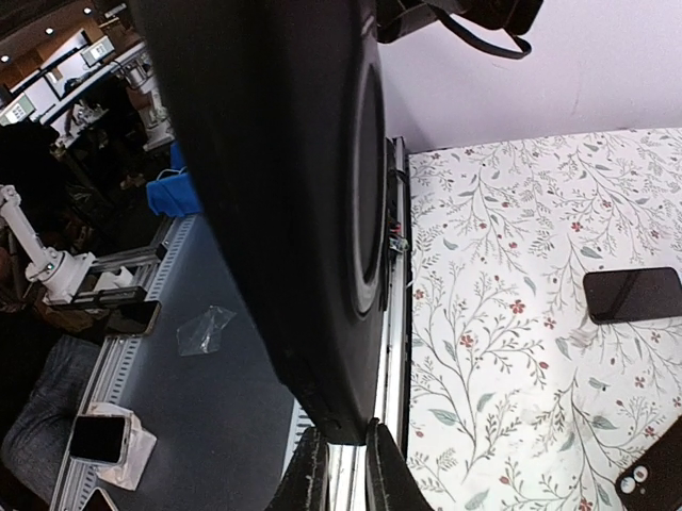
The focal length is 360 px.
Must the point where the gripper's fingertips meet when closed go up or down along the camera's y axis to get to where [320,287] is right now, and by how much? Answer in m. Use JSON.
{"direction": "up", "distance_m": 0.047}

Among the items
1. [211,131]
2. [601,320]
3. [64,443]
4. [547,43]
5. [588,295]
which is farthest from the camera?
[64,443]

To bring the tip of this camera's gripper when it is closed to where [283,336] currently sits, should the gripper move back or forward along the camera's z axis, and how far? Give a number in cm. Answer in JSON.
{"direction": "back", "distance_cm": 3.6}

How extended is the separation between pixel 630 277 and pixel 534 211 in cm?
17.6

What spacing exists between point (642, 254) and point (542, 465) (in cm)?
30.7

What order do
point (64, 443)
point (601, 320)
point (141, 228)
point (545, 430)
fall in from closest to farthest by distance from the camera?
point (545, 430) → point (601, 320) → point (64, 443) → point (141, 228)

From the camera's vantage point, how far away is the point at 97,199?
280.5 centimetres

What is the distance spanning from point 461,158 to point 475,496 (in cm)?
53.2

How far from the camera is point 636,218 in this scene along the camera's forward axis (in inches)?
16.16

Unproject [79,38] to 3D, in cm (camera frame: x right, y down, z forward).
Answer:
(-275.6, -225.4, 264.3)

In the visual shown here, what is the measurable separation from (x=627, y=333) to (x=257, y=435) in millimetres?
459

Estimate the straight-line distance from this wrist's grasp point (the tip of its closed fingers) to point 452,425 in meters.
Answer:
0.302

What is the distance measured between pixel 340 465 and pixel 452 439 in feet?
1.046

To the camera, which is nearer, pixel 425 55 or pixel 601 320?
pixel 601 320

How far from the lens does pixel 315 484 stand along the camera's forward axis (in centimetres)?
6.5

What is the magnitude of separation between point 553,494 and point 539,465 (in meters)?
0.035

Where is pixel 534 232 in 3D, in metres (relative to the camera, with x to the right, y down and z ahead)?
(0.270, -0.030, 0.463)

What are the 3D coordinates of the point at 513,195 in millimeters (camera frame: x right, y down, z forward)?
(266, -91, 519)

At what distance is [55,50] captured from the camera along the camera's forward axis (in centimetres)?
270.7

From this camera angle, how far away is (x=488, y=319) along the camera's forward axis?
1.334ft

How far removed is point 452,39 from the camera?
21.30 inches

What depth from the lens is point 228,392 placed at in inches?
17.79

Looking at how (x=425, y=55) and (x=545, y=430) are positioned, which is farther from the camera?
(x=425, y=55)

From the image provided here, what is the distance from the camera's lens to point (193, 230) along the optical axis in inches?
28.87

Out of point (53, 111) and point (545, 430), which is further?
point (53, 111)

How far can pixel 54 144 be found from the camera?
2.247 metres

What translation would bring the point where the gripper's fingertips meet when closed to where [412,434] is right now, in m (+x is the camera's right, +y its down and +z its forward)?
(0.074, 0.140, 0.256)
